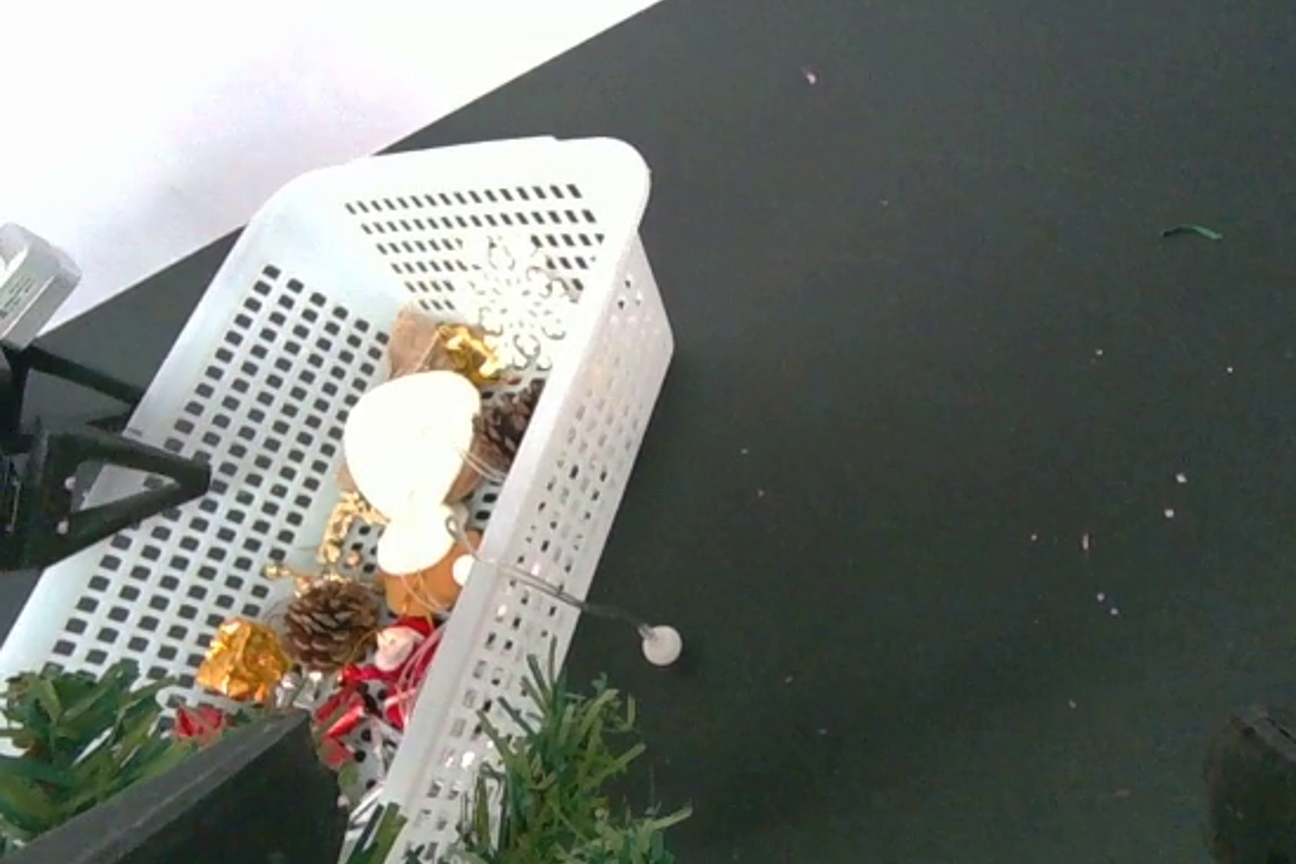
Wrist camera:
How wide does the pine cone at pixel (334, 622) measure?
I'd put it at 1.7 in.
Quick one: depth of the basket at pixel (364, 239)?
Estimated at 19.7 in.
